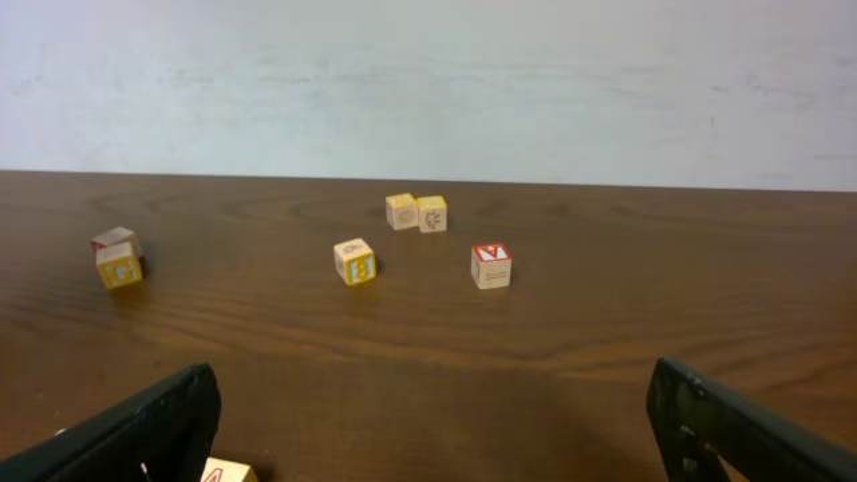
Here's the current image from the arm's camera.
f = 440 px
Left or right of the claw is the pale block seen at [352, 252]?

Left

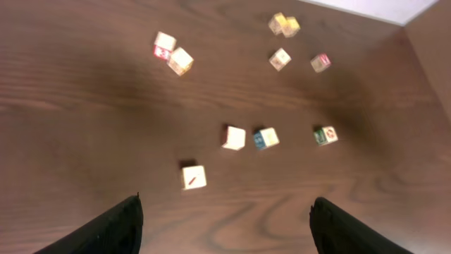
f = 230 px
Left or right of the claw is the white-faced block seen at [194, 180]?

Left

